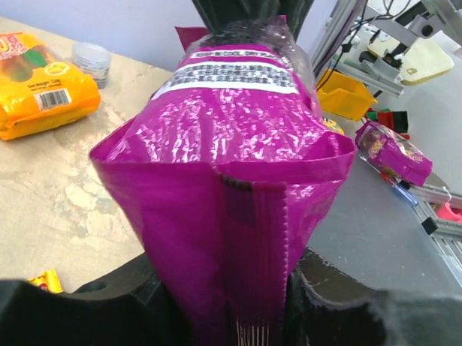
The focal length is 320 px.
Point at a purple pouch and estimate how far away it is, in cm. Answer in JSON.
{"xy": [394, 154], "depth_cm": 68.5}
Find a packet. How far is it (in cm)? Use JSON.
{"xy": [0, 76], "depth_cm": 38.8}
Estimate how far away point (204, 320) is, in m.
0.085
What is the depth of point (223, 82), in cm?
9.4
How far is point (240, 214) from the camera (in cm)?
6.7
